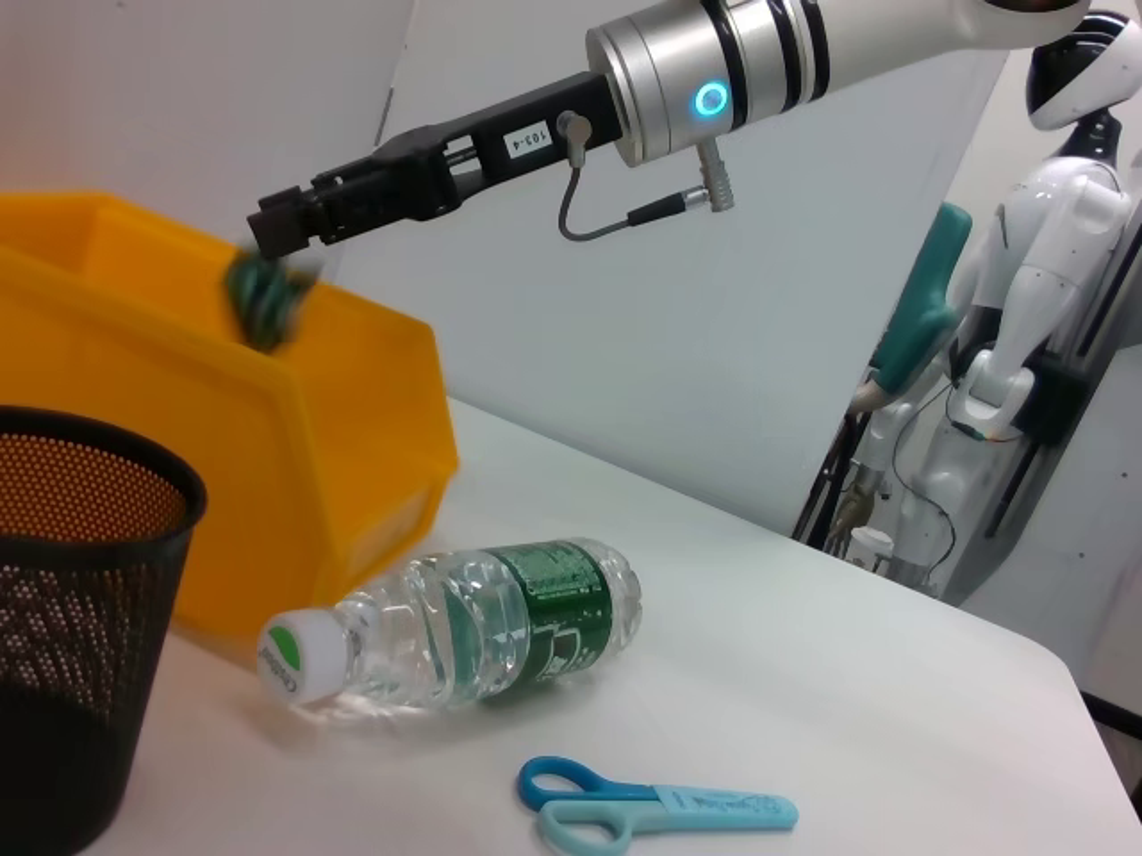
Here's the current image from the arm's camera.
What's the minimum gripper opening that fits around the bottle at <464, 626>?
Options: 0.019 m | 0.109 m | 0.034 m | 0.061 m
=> 0.061 m
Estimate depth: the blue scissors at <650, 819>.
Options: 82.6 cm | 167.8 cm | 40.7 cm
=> 40.7 cm
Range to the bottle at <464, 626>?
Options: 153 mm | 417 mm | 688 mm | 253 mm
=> 417 mm
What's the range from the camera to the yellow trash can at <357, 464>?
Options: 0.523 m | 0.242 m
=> 0.523 m
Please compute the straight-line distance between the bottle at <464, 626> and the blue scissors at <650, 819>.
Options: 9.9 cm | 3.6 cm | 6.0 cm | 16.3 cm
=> 9.9 cm
